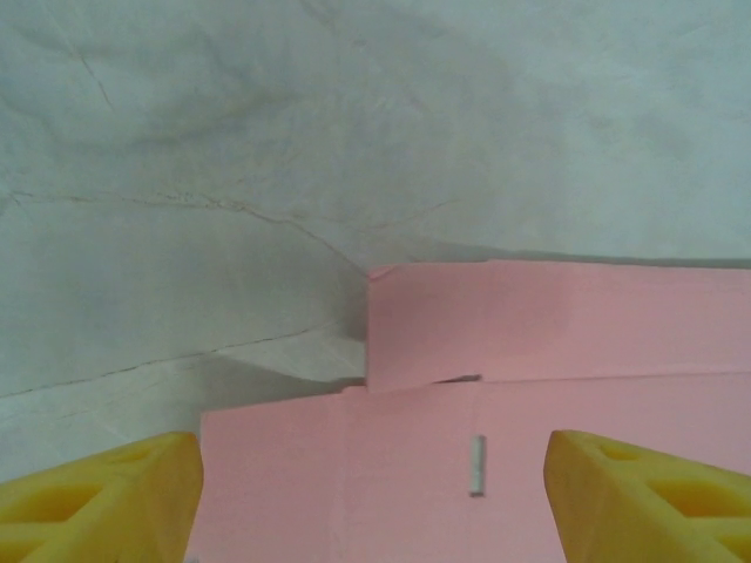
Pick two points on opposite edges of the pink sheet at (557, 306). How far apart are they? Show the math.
Physical span ≈ 3.9 cm
Edge pixels: (555, 262), (561, 378)
Span in the image = √((561 - 555)² + (378 - 262)²) = 116 px
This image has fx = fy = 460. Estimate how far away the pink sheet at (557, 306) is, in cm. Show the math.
Depth = focal length × physical span / span in the image = 460 × 3.9 / 116 = 15.5 cm
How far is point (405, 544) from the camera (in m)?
0.14
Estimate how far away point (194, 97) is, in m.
0.13
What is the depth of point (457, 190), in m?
0.15
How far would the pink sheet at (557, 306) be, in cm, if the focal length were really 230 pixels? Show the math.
Depth = focal length × physical span / span in the image = 230 × 3.9 / 116 = 7.7 cm
